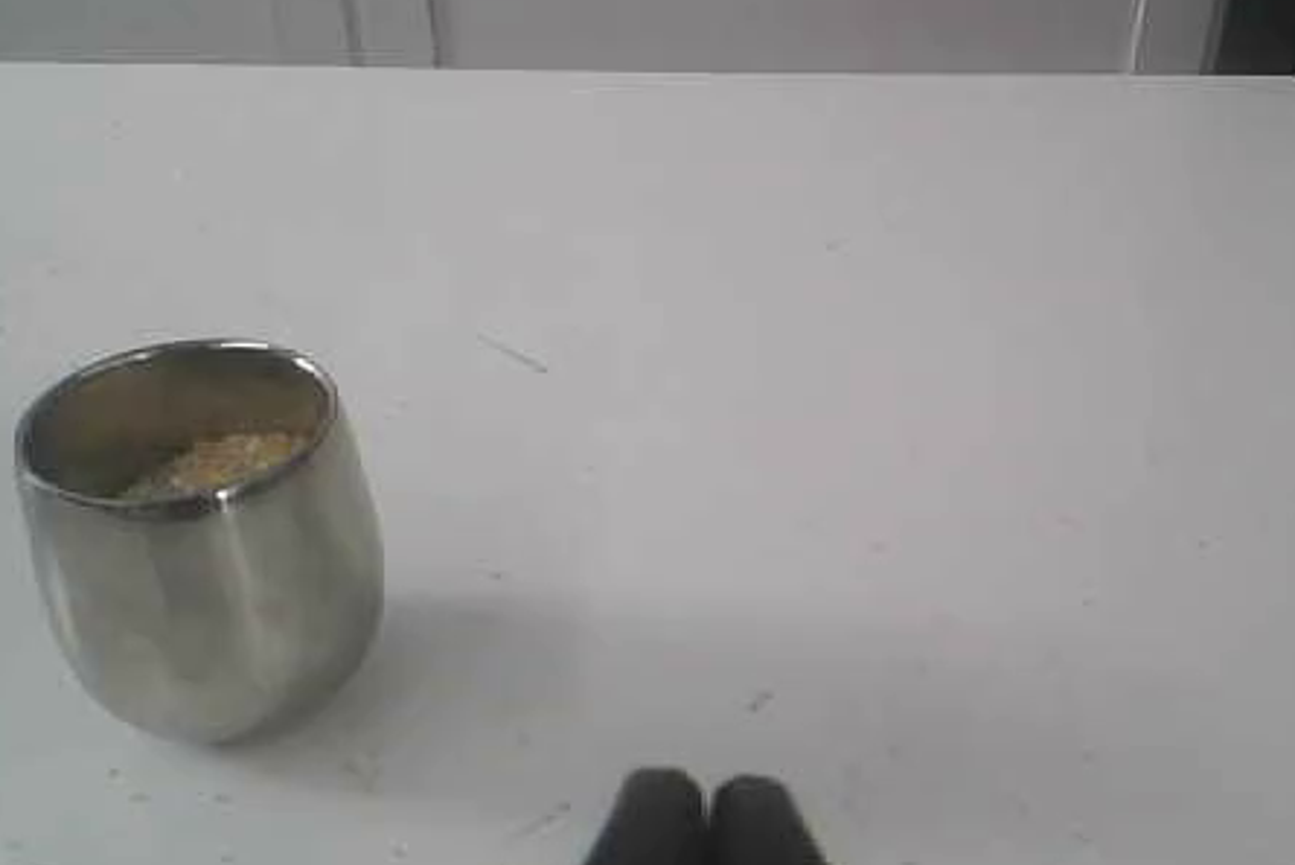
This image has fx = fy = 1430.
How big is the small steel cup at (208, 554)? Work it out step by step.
Real span: about 9.4 cm
Opposite edges: (150, 349), (258, 730)
Span in the image = sqrt((258 - 150)^2 + (730 - 349)^2) = 396 px
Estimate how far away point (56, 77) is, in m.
0.720
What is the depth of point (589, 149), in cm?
63.7
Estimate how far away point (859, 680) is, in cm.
35.8
